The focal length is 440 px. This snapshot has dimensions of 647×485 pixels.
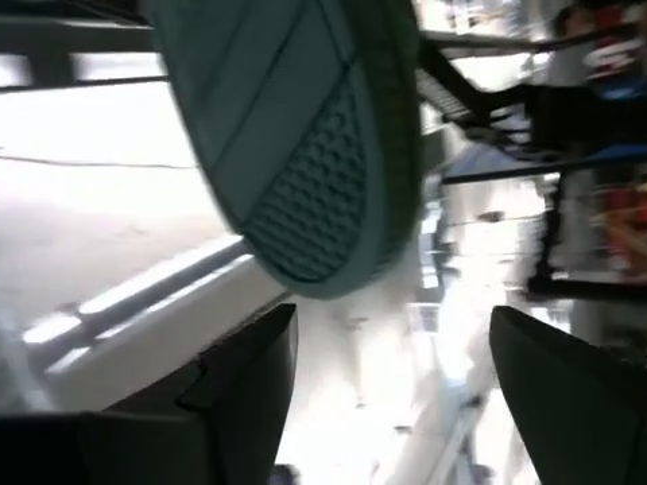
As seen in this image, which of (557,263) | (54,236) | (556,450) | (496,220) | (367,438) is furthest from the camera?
(496,220)

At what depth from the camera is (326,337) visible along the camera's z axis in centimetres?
313.2

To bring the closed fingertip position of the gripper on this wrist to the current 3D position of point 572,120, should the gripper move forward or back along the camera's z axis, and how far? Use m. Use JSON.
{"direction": "forward", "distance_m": 0.338}

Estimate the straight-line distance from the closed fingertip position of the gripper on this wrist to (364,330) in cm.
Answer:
348.7

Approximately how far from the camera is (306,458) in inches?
112.42

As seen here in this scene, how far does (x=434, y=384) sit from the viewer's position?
152.70 inches

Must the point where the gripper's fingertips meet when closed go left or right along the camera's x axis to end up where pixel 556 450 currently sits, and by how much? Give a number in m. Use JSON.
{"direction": "right", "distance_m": 0.024}

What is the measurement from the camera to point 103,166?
1.88 metres

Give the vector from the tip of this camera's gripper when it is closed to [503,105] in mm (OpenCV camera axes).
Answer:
(171, -164, 338)

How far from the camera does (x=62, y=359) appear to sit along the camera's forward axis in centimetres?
168.8

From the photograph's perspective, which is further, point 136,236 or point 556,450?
point 136,236

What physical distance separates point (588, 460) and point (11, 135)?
1.99 metres

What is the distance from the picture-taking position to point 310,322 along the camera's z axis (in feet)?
9.88

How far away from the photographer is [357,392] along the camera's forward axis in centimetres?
337.5

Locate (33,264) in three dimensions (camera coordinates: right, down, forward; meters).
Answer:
(-1.050, 0.081, 1.653)

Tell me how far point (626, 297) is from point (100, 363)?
5.991ft

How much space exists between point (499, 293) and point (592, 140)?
4596mm

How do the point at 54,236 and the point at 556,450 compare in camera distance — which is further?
the point at 54,236

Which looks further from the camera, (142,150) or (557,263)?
(142,150)

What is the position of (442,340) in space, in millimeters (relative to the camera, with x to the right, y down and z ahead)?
(1056, 863, 3779)

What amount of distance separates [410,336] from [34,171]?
10.350 ft

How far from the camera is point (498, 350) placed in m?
0.10

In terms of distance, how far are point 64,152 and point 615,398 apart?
2.04 metres

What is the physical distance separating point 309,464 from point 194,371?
10.351 feet

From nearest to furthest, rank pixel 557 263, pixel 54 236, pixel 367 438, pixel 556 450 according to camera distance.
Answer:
pixel 556 450
pixel 557 263
pixel 54 236
pixel 367 438

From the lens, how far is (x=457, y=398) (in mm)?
3774

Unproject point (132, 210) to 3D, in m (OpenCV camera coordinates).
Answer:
(-0.829, -0.138, 1.972)
